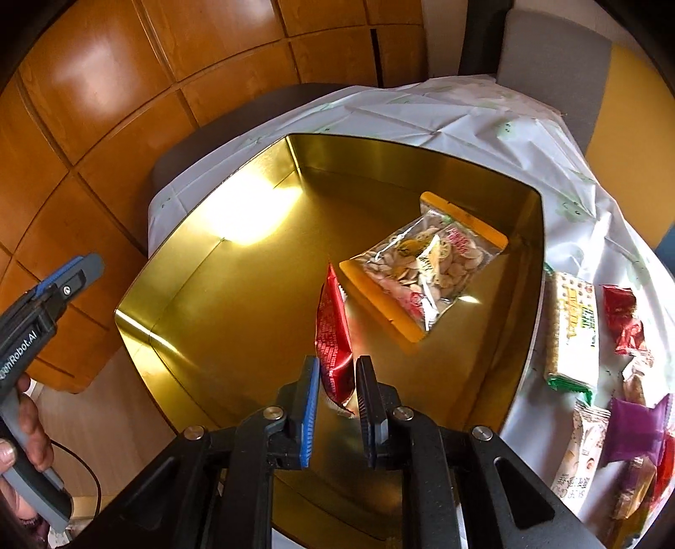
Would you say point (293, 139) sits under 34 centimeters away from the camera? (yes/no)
Yes
